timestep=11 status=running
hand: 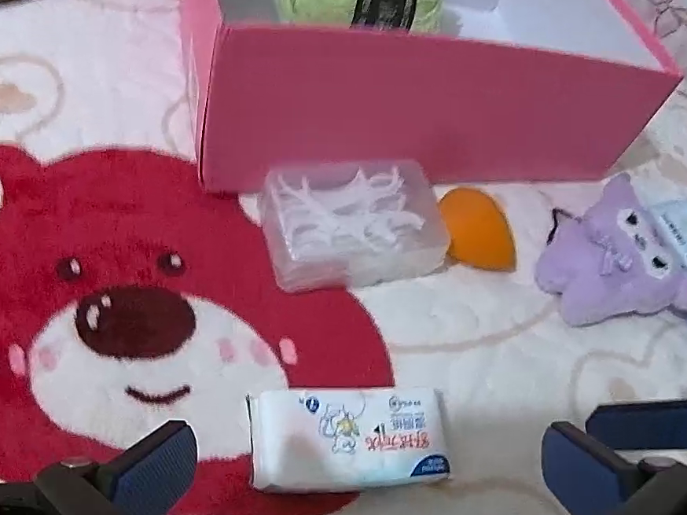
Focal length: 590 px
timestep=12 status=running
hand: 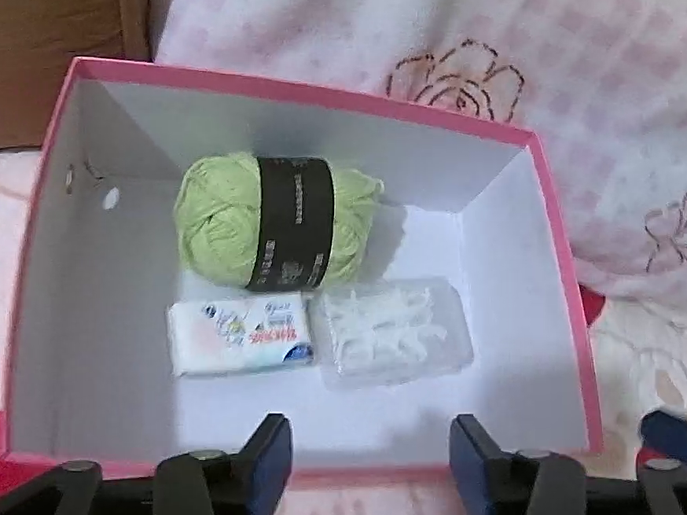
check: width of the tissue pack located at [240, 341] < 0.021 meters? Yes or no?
no
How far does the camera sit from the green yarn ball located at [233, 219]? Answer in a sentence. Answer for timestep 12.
The camera is 0.308 meters from the green yarn ball located at [233, 219].
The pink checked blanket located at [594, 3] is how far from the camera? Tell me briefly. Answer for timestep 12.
Roughly 0.306 meters from the viewpoint.
